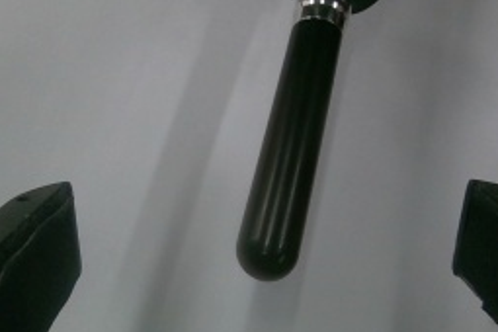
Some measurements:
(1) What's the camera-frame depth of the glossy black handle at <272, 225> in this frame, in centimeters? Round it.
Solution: 11 centimeters
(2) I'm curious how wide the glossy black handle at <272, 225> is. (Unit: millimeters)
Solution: 14 millimeters
